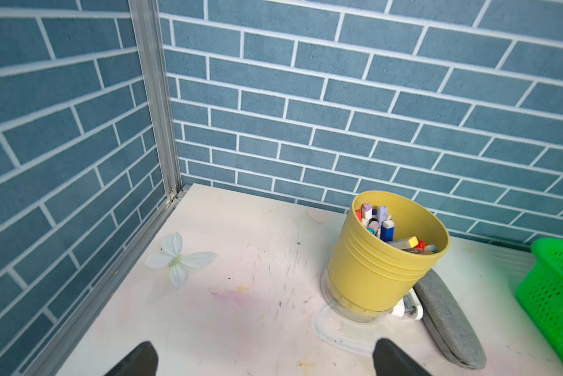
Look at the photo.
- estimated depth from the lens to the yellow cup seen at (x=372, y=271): 26.6 cm
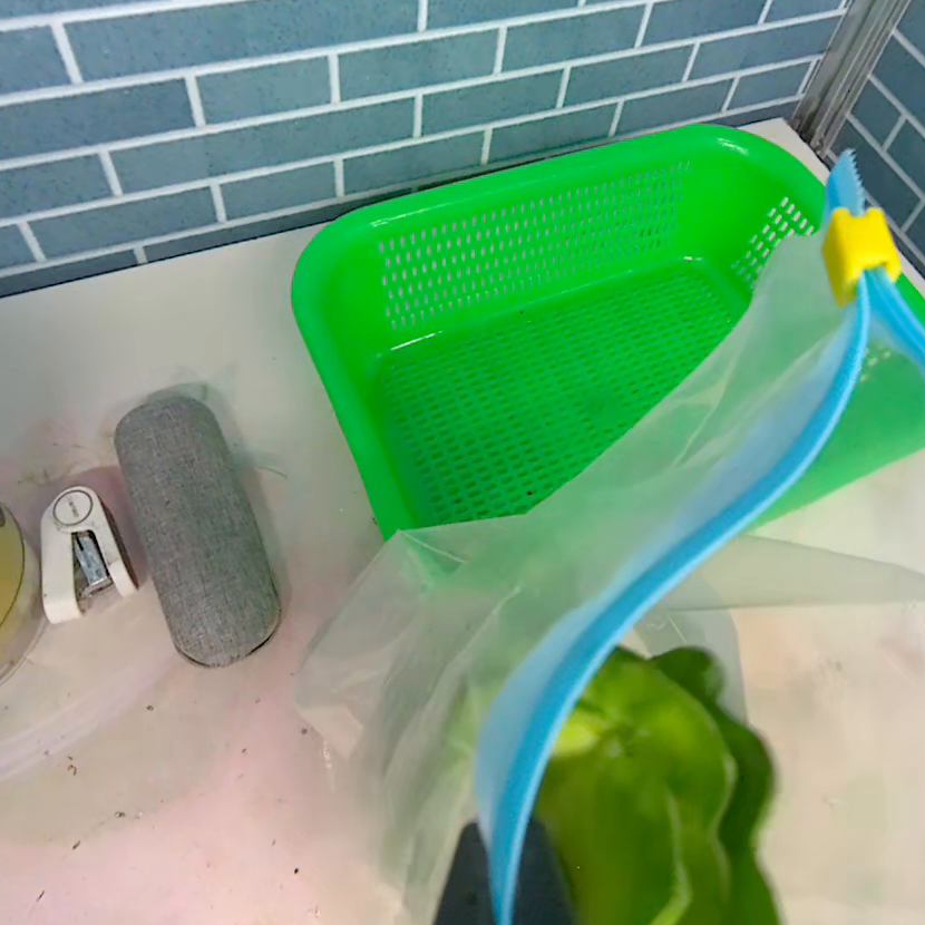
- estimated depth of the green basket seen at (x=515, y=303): 56.0 cm
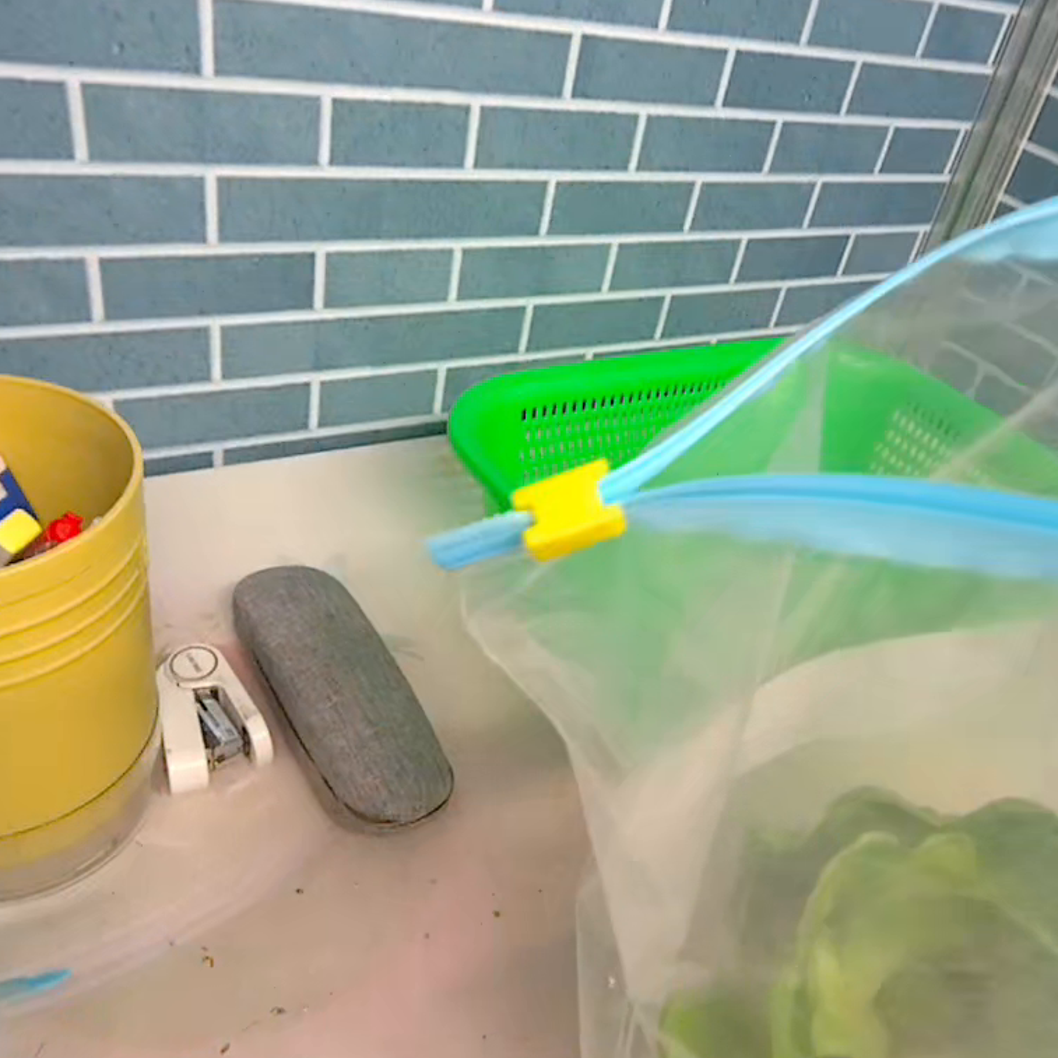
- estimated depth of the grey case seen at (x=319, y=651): 43.9 cm
